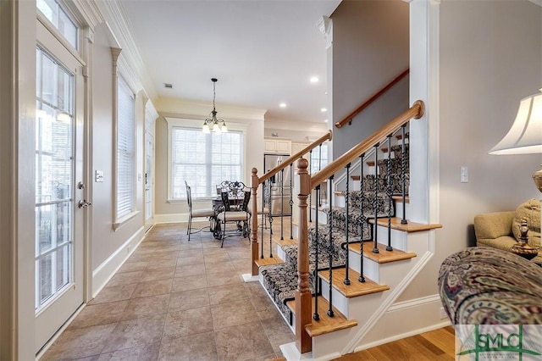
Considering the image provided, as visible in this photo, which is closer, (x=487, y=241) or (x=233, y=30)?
(x=487, y=241)

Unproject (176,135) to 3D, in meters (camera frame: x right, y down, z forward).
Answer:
(-2.33, -1.12, 5.52)

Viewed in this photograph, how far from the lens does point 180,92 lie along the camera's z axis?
489 centimetres

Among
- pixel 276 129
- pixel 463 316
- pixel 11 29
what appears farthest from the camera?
pixel 276 129

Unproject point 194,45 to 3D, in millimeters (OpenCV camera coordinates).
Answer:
(-1079, -1902, 3156)

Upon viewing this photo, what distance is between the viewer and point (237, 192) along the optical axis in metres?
4.62

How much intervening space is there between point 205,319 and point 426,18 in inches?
109

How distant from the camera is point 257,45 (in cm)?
315

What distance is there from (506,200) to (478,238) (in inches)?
20.9

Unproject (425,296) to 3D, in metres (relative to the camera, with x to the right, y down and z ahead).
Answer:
(1.12, 0.84, 1.62)

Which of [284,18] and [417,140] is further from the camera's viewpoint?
[284,18]

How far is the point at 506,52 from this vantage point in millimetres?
1873

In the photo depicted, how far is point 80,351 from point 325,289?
1.63 metres

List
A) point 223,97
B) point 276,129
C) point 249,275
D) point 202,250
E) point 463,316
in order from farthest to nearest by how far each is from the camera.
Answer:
1. point 276,129
2. point 223,97
3. point 202,250
4. point 249,275
5. point 463,316

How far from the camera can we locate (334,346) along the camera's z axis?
1374 mm

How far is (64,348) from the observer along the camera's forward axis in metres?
1.43

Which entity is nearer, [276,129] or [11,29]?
[11,29]

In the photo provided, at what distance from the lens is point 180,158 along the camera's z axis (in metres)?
5.59

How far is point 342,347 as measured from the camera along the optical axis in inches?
54.8

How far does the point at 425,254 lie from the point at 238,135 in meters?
5.10

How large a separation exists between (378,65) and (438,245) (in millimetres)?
2226

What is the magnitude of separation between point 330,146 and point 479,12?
1.60 m

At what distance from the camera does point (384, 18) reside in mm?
2852
